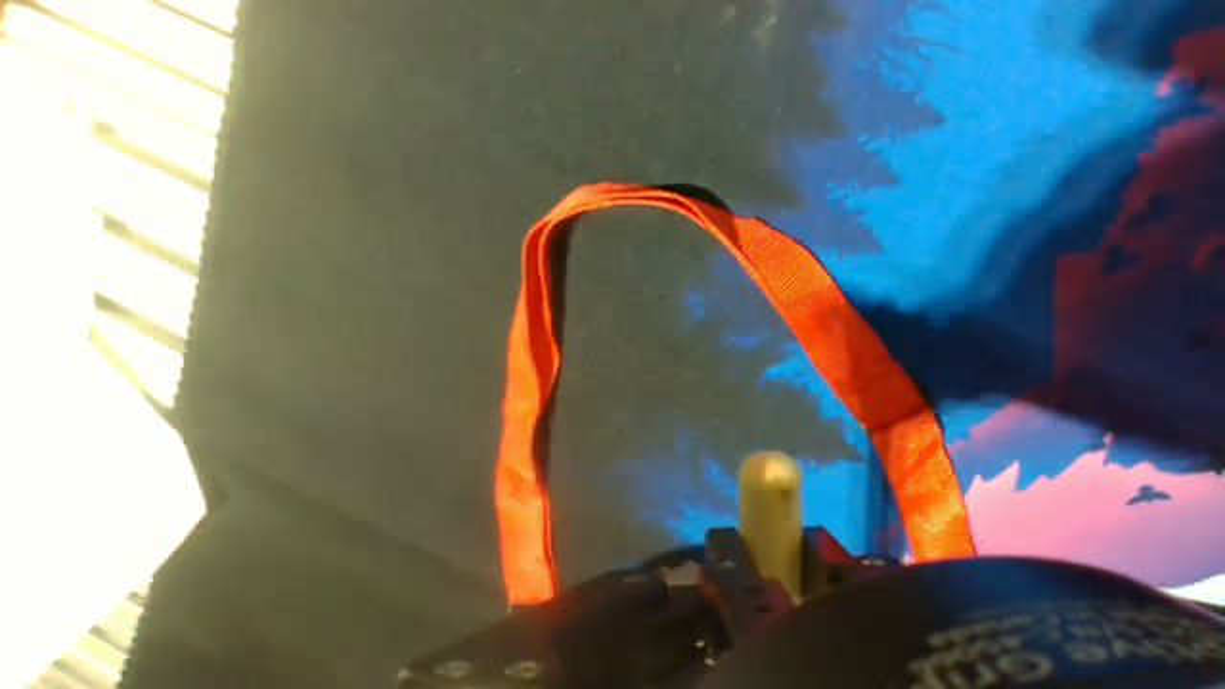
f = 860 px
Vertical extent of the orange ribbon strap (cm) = 1.7
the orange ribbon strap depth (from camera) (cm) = 33.8
